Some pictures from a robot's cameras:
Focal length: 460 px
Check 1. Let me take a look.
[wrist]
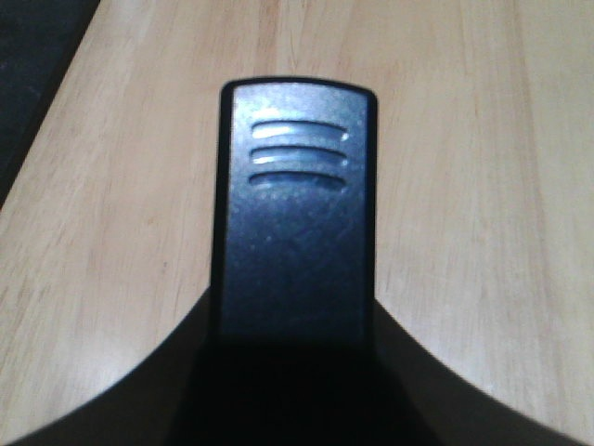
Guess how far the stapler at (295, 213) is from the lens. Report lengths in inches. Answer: 3.1 inches
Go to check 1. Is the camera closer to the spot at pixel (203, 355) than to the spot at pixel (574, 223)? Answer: yes
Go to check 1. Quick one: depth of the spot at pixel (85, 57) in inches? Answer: 9.5 inches
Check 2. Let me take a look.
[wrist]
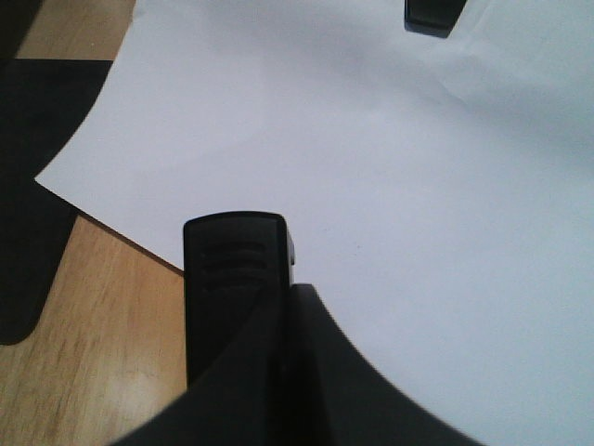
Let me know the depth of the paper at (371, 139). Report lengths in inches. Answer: 9.8 inches
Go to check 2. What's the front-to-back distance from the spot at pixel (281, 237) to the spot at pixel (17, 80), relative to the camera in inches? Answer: 6.2 inches
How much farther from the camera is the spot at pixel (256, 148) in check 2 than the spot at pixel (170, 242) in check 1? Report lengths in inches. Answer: 2.8 inches
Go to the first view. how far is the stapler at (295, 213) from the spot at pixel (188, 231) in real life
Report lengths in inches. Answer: 4.5 inches
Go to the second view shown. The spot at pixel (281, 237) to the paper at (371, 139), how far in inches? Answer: 5.4 inches
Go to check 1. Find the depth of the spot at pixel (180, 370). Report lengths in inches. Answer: 2.9 inches
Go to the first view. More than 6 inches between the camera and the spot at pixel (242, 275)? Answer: no
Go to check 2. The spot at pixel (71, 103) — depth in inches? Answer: 10.8 inches
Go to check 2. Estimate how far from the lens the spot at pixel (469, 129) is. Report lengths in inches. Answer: 9.6 inches
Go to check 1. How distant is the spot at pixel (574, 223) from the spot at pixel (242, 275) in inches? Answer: 5.6 inches
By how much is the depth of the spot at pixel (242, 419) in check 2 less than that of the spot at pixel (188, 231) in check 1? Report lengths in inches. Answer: 4.9 inches
